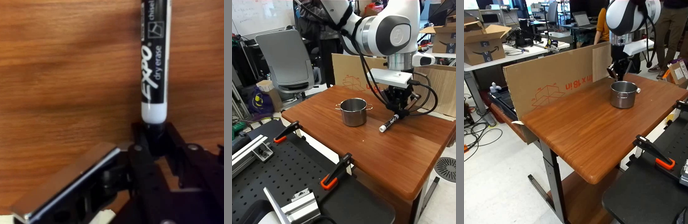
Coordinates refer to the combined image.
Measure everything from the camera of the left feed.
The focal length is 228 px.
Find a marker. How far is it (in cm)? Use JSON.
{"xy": [154, 62], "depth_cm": 12.9}
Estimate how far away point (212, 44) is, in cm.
14.7
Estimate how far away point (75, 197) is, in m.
0.092
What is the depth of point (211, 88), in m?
0.155
